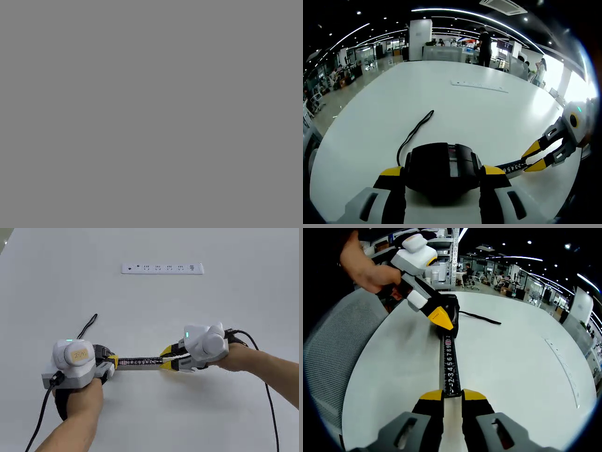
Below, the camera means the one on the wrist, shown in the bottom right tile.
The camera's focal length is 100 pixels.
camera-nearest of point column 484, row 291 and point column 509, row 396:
Point column 509, row 396.
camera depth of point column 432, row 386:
140 mm.
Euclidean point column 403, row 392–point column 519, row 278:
6375 mm.
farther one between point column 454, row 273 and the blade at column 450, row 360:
Point column 454, row 273.
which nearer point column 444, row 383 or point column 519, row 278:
Point column 444, row 383.
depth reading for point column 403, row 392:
126 mm.
